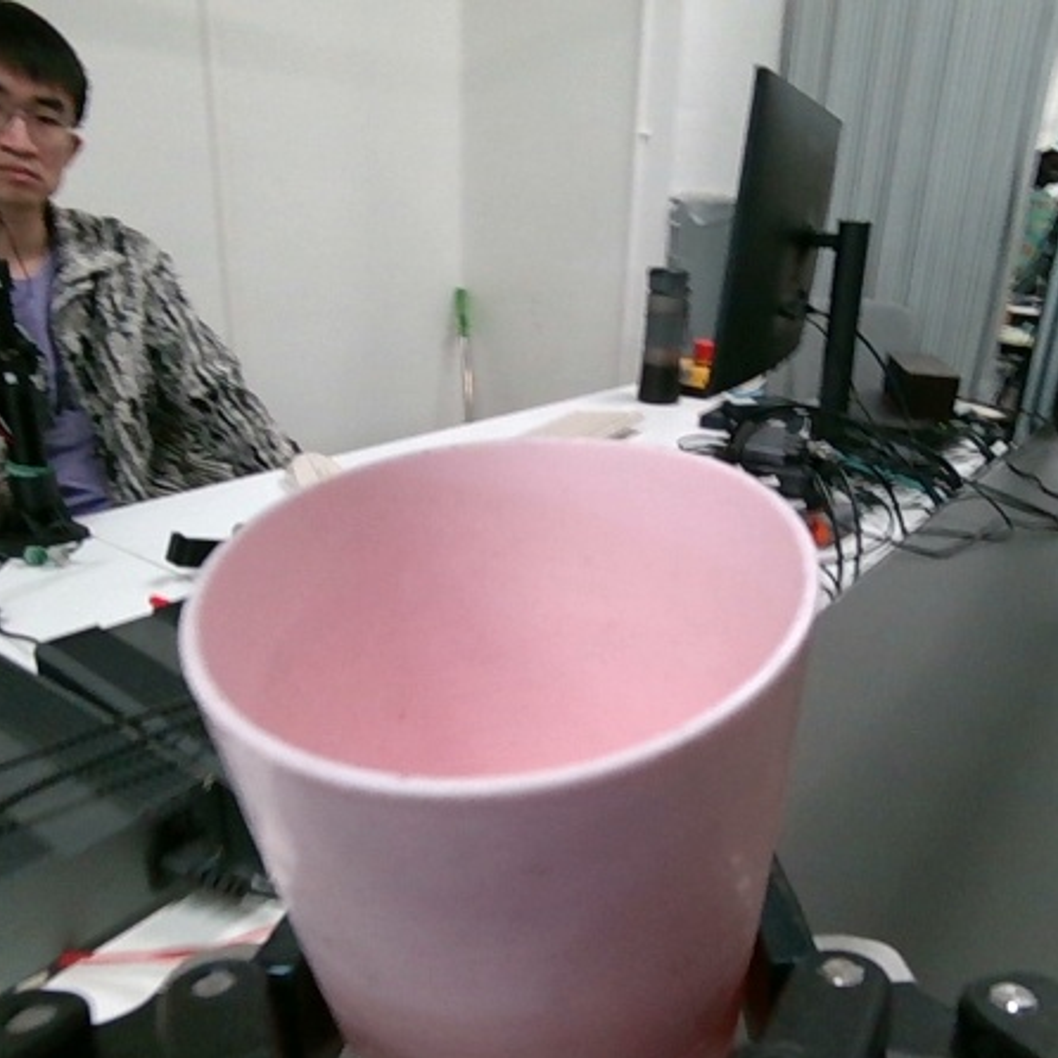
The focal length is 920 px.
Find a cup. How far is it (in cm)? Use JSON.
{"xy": [494, 674], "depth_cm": 14.1}
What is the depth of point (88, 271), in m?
1.300
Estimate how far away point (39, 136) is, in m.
1.140
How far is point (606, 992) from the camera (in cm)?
9.2
